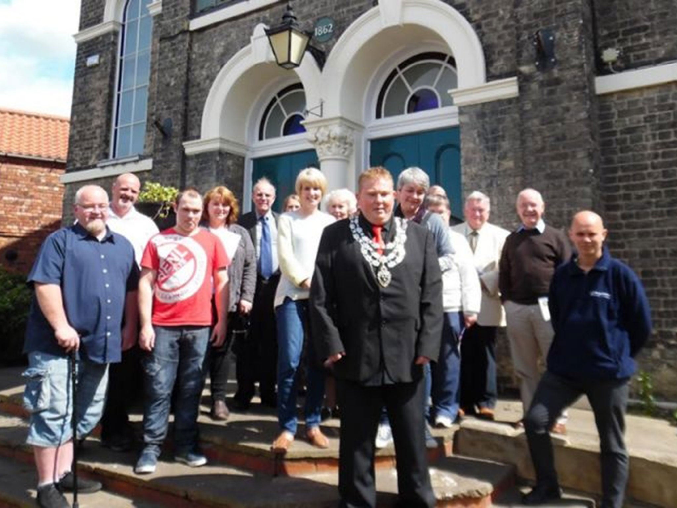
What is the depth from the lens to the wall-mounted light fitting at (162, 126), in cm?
875.8
